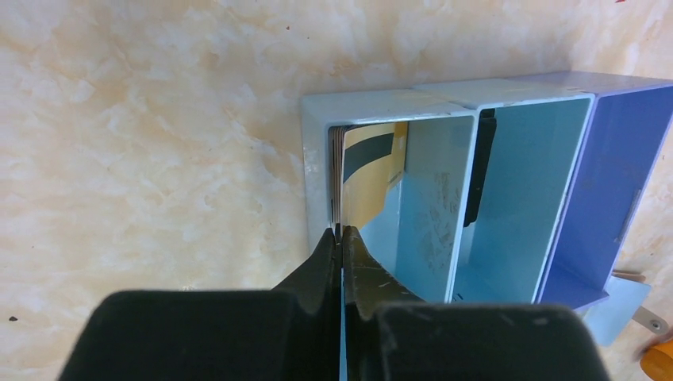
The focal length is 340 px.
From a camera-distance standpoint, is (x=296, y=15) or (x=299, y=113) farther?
(x=299, y=113)

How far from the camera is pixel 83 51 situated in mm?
162

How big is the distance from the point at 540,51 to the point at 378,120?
17.4 cm

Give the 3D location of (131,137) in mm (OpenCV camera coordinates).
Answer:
(-114, -29, 184)

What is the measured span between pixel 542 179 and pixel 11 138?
29.4cm

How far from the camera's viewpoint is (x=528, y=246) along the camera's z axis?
23.5 centimetres

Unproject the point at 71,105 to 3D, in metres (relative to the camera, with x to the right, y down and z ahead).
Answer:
(-0.135, -0.043, 0.169)

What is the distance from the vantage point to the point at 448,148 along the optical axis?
181mm

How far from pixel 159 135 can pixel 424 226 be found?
0.166 metres

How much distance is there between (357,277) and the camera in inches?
3.50

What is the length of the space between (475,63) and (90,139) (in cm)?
23.6

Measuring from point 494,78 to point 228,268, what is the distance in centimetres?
22.9

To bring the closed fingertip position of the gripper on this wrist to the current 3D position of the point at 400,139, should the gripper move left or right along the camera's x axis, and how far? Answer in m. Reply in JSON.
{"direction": "right", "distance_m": 0.037}

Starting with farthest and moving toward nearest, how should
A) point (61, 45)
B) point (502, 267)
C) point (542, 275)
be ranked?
point (502, 267) > point (542, 275) > point (61, 45)

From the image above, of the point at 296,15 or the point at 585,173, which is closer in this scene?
the point at 296,15

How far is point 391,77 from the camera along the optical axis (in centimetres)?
21.7

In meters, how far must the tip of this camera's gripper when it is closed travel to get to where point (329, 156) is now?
0.034

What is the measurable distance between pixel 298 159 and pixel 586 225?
23.6 centimetres

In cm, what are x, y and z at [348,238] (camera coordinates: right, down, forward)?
(0.2, 1.8, 12.7)

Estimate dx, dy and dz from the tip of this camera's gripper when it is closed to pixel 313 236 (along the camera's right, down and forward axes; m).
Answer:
(-0.019, 0.011, 0.076)

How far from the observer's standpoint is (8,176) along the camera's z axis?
0.174 metres

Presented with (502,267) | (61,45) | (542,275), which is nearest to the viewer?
(61,45)

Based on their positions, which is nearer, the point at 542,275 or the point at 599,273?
the point at 542,275

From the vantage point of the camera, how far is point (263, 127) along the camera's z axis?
204 mm

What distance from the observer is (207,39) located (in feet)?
0.579

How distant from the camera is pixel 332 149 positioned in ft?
0.482

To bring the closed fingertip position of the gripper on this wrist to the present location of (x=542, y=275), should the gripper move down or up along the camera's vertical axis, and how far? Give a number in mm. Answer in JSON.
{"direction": "down", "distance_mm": 40}
